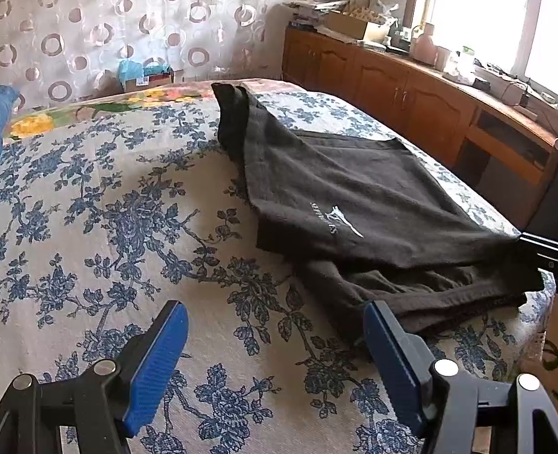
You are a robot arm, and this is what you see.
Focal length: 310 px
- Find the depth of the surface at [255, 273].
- 19.6 centimetres
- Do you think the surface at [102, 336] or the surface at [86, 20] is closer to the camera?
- the surface at [102, 336]
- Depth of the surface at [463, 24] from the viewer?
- 126.1 centimetres
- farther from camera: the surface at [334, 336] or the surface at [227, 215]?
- the surface at [227, 215]
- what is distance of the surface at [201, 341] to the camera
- 15.6 centimetres
